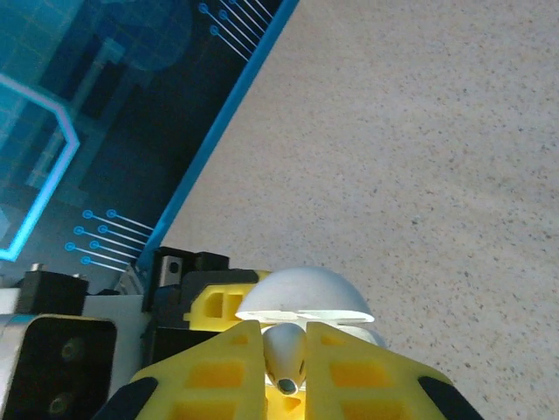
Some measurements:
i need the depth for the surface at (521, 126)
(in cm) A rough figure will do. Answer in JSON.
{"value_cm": 31}
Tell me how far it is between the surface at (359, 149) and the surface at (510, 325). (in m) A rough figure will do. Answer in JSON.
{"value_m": 0.25}
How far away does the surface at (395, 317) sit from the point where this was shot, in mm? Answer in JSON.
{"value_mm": 326}
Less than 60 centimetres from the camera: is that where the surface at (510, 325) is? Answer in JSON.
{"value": true}
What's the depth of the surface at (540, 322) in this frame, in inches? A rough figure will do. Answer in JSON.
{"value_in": 10}
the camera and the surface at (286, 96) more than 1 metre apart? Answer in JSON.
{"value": false}
